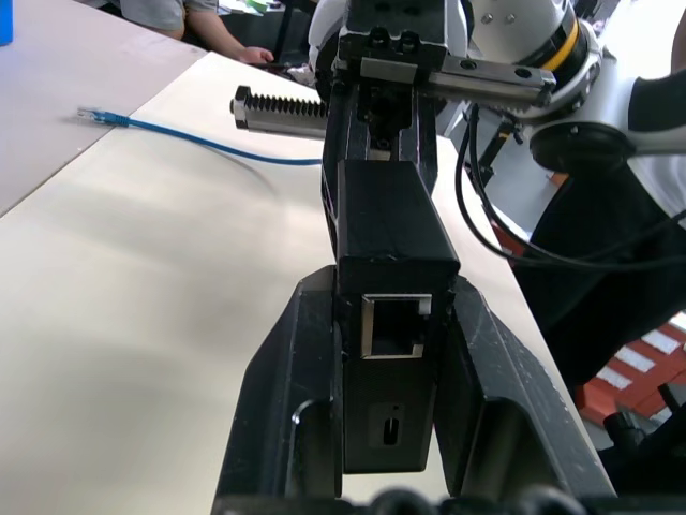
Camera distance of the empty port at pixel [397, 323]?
7.5 centimeters
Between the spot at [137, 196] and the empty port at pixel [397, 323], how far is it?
28.8 centimeters
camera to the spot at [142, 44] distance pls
55.2 centimeters
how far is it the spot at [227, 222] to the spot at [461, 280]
26.3 centimeters
